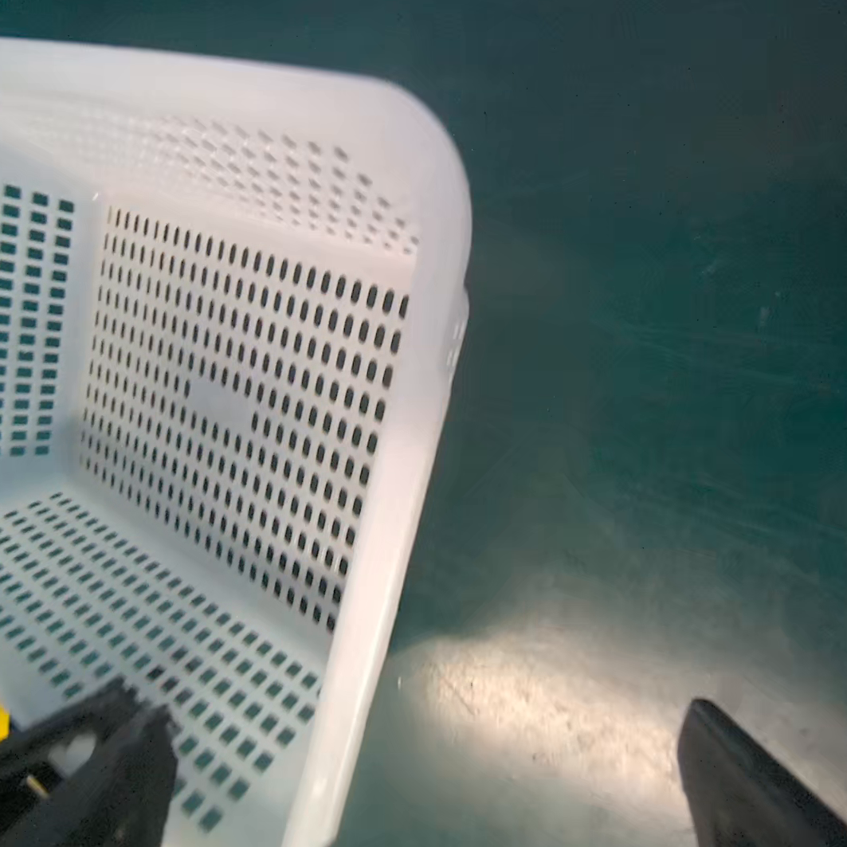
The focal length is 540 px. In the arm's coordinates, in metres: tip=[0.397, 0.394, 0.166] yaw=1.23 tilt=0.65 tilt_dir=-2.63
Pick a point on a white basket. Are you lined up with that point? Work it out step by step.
White basket: at (158, 88)
Going straight down, the gripper lands at: (582, 548)
Gap right in the picture ≈ -0.108 m
Gap up in the picture ≈ 0.148 m
Picture right, in the arm's axes = (cos(yaw), sin(yaw)) = (cos(1.23), sin(1.23)) = (0.334, 0.942)
Picture up, in the arm's axes = (-sin(yaw), cos(yaw)) = (-0.942, 0.334)
Move = gap right · picture right + gap up · picture up = -0.108 · (0.334, 0.942) + 0.148 · (-0.942, 0.334) = (-0.175, -0.052) m
Target = tip + move = (0.397, 0.394) + (-0.175, -0.052) = (0.222, 0.342) m
Length of the move = √((-0.175)² + (-0.052)²) = 0.183 m
Lined up (within 0.02 m)? 0.183 ≥ 0.02, so no
